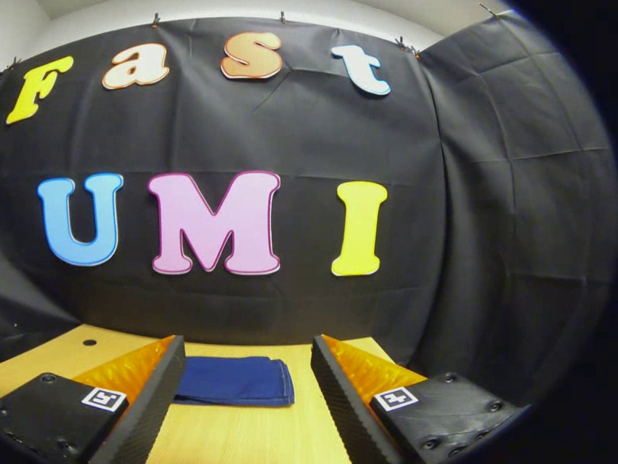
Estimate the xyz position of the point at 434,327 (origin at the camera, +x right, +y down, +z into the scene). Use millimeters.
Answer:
(503, 399, 827)

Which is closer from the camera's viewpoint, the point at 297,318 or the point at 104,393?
the point at 104,393

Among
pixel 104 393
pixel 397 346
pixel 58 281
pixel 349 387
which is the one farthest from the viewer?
pixel 397 346

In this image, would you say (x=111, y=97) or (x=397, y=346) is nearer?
(x=111, y=97)

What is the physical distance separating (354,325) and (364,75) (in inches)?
40.27

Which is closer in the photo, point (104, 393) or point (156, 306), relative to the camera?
point (104, 393)

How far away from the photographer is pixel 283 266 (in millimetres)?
725

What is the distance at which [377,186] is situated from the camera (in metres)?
0.779

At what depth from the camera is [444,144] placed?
0.880 m

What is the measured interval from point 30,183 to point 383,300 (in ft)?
4.438

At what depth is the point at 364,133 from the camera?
2.571 feet

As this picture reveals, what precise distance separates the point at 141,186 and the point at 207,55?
1.929 feet

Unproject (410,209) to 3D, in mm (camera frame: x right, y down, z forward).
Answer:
(356, -81, 828)

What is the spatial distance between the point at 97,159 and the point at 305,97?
726 mm

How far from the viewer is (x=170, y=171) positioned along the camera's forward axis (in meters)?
0.635

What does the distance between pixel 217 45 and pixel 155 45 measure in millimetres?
253

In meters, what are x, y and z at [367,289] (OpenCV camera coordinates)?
(0.196, 0.207, 0.798)

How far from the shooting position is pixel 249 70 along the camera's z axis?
0.694 metres

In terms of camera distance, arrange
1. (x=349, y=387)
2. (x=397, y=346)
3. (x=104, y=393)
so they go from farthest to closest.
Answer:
(x=397, y=346) > (x=349, y=387) > (x=104, y=393)

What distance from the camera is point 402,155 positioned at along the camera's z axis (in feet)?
2.694

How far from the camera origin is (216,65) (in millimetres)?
657

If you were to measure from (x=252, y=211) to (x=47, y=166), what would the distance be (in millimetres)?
768

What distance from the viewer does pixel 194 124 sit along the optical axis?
639 mm
